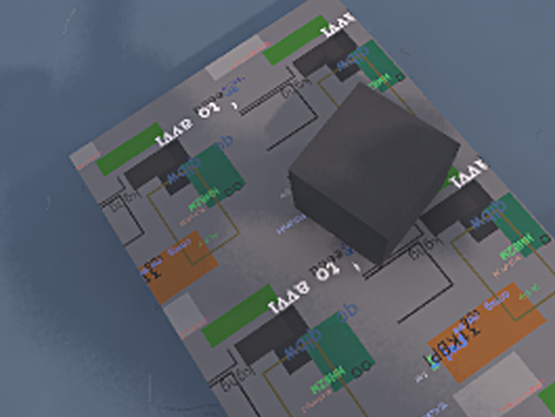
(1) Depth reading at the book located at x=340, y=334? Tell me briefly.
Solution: Approximately 20.4 cm.
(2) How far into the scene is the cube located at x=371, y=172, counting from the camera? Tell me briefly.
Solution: Its depth is about 18.3 cm.
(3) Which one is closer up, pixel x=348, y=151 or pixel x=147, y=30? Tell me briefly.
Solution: Closer: pixel x=348, y=151
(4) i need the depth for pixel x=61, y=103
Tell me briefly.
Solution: It's 27.1 cm away.
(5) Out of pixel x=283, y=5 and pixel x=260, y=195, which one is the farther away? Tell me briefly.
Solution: Pixel x=283, y=5 is farther.
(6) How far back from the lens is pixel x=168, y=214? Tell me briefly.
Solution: 22.2 cm, roughly.
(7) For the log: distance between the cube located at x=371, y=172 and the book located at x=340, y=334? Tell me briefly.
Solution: It's about 5.4 cm.
